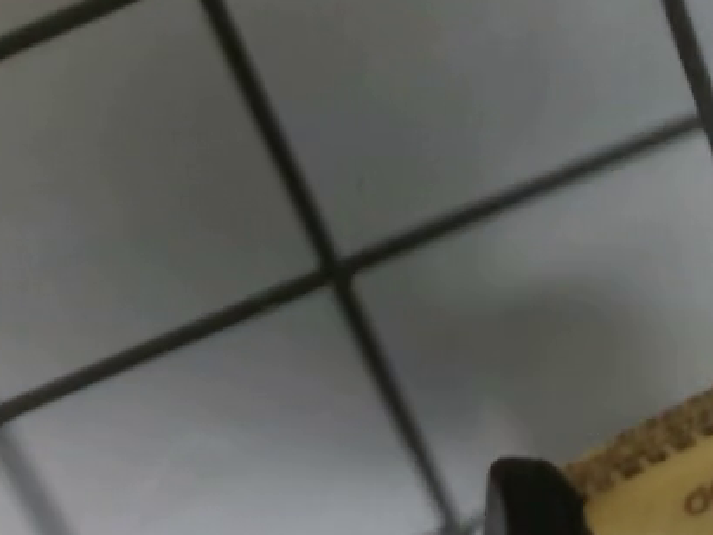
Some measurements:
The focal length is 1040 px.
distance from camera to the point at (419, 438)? About 0.145 meters.
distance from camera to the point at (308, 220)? About 0.136 meters.
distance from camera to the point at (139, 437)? About 0.142 meters.
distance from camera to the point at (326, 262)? About 0.138 meters.
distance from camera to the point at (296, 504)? About 0.146 meters.
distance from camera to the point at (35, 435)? About 0.140 meters.
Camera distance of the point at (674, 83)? Looks like 0.134 meters.
